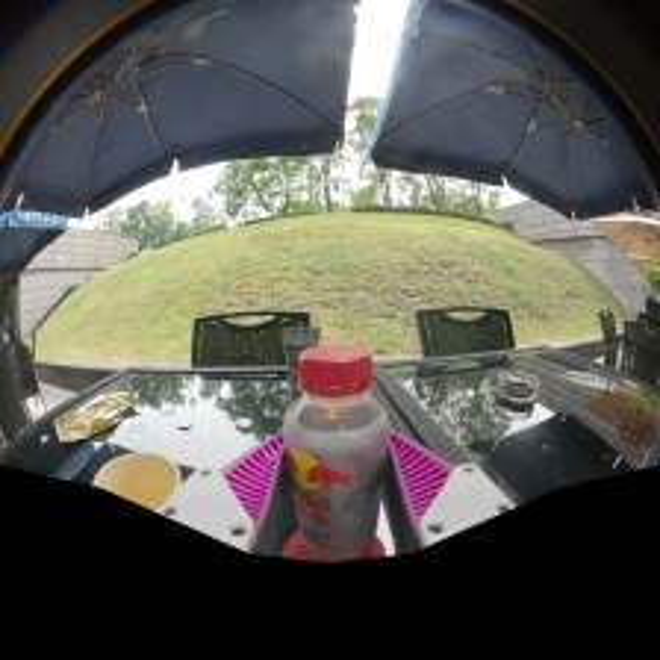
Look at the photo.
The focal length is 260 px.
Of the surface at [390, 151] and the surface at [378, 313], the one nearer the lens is the surface at [390, 151].
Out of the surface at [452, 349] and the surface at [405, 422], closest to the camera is the surface at [405, 422].
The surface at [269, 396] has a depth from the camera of 0.52 meters.
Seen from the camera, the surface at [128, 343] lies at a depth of 2.84 meters.
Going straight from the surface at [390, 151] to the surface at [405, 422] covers 1.86 meters.
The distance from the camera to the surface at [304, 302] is 3.33 meters.
